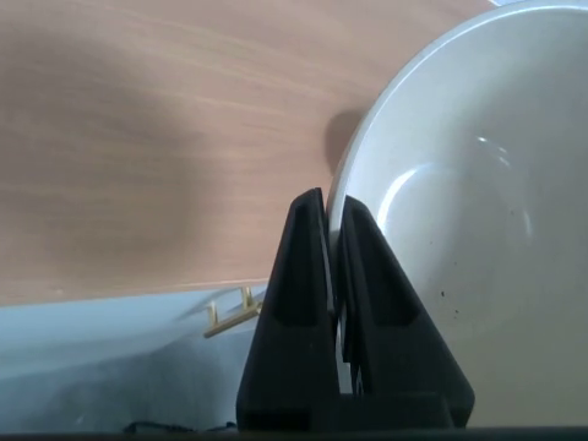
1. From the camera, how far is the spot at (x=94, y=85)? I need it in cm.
25.0 cm
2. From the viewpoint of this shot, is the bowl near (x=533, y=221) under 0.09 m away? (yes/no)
No
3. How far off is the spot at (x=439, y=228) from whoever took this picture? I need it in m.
0.159 m
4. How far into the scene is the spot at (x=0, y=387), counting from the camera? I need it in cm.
76.3 cm
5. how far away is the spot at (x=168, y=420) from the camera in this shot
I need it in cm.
90.0 cm
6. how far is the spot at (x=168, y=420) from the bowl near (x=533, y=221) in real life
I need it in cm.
95.1 cm
